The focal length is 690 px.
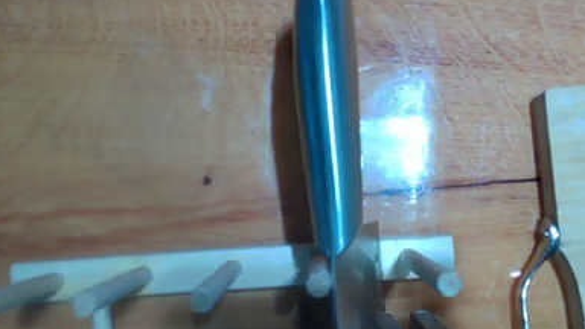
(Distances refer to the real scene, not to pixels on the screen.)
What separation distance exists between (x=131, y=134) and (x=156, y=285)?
0.253 feet

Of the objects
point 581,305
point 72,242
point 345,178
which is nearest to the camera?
point 345,178

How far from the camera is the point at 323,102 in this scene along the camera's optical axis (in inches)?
10.37

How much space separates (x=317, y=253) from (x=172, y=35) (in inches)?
5.23

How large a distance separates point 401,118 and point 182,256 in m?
0.130

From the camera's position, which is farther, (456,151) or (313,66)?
(456,151)

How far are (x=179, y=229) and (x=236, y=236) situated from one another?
0.097 ft

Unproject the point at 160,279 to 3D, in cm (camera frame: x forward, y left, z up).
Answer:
(34.2, 6.6, -5.7)

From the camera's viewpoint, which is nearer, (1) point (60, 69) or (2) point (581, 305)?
(2) point (581, 305)

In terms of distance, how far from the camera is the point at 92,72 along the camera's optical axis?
35.2 centimetres

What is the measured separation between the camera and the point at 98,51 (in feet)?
1.157

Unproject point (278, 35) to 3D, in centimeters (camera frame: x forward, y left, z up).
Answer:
(35.2, 0.7, 6.6)

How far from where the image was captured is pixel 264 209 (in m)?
0.346

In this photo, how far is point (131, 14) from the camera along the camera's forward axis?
0.354 m

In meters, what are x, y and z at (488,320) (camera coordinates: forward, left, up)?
(0.341, -0.097, -0.077)

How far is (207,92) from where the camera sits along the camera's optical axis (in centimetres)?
35.0

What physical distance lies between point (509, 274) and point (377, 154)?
0.088 m

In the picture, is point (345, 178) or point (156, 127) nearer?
point (345, 178)

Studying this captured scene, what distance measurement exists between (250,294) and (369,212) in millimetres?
72

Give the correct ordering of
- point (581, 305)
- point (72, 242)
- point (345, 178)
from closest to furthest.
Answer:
point (345, 178)
point (581, 305)
point (72, 242)

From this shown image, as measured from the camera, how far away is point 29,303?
346 mm

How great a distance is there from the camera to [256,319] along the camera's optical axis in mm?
343

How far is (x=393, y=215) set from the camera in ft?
1.132
